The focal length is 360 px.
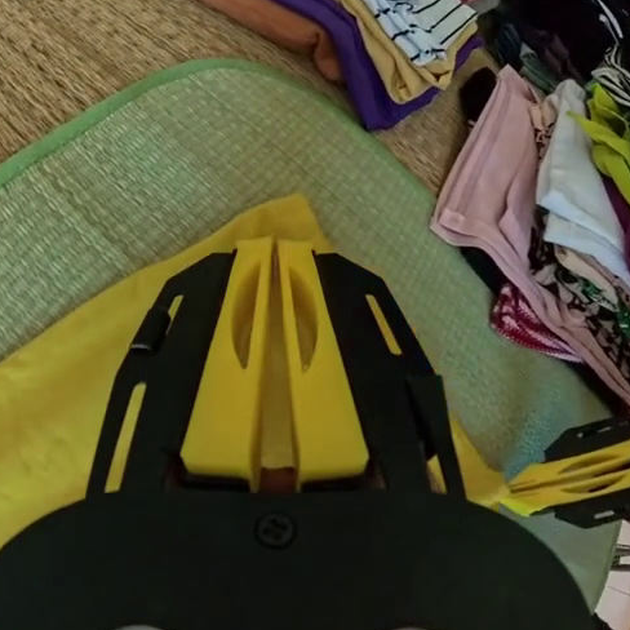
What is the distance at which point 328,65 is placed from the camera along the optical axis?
1.173 ft

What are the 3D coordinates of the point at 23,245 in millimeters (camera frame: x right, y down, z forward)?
(-209, -43, 205)

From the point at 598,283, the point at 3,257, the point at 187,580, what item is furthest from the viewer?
the point at 598,283

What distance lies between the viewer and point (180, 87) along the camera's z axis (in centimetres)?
29.1

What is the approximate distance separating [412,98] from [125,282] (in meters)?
0.363

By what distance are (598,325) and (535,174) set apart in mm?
219

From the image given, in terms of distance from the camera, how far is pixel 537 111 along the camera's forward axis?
0.454 m

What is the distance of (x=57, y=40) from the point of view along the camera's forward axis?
0.782ft

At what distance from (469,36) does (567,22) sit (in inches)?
12.73

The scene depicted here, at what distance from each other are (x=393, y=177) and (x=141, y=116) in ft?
0.906

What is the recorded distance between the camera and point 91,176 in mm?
238

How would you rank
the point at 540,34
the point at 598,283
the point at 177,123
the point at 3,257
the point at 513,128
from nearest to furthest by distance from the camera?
1. the point at 3,257
2. the point at 177,123
3. the point at 598,283
4. the point at 513,128
5. the point at 540,34

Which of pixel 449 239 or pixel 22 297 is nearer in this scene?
pixel 22 297

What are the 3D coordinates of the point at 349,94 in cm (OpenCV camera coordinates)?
(4.8, -26.8, 39.5)

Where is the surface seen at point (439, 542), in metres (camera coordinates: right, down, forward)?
(0.021, 0.038, 0.053)

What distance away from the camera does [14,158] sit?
8.23 inches

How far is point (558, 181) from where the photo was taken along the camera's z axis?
353 millimetres

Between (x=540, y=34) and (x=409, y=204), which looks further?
(x=540, y=34)

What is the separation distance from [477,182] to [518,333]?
194mm

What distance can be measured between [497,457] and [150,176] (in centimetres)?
45.3

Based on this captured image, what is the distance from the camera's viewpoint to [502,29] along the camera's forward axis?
632 millimetres

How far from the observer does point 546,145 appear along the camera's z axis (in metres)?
0.415
